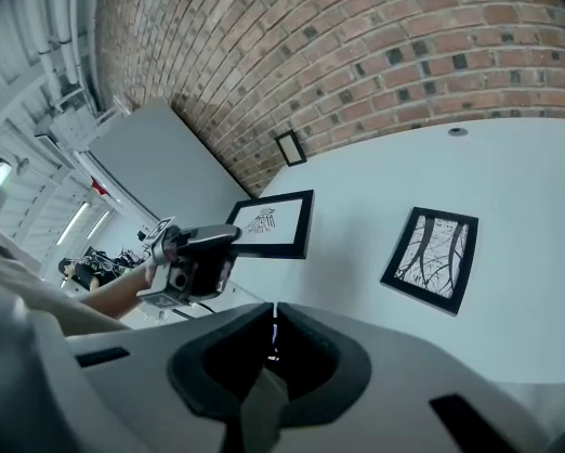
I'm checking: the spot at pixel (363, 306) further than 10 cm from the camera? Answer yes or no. yes
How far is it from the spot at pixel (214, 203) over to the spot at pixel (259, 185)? about 31.6 cm
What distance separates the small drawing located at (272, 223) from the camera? about 23.4 cm
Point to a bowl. no bowl in this image
